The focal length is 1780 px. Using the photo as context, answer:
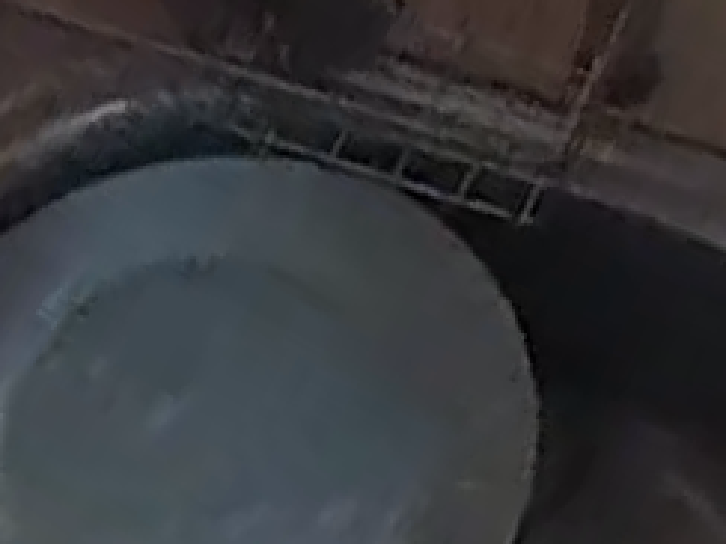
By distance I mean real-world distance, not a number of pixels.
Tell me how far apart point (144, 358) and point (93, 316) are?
0.024 meters

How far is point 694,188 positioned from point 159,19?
8.21 inches

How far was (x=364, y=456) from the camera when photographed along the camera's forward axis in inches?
25.10

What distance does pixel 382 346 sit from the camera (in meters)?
0.661

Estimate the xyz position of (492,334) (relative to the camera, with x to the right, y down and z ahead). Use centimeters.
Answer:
(4.8, 2.3, 66.0)

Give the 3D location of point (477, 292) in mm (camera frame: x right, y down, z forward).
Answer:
(43, 8, 665)

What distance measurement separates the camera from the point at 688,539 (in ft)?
2.293

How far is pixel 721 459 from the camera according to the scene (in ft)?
2.241

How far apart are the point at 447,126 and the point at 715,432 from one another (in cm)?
15.7

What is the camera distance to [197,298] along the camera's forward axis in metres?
0.665

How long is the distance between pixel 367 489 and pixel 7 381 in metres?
0.133

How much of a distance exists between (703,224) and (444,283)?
9.9 cm

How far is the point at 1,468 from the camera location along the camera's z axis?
0.632m

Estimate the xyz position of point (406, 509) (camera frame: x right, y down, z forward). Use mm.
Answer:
(15, 82, 622)

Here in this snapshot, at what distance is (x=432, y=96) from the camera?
0.660 metres

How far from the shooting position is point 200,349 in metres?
0.658

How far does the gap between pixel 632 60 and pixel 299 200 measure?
0.445 feet

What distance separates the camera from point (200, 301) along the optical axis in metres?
0.664
